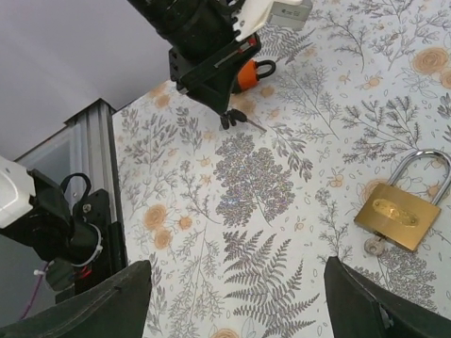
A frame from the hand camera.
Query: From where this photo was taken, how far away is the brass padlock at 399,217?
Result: about 36.2cm
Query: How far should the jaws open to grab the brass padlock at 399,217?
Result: about 6.2cm
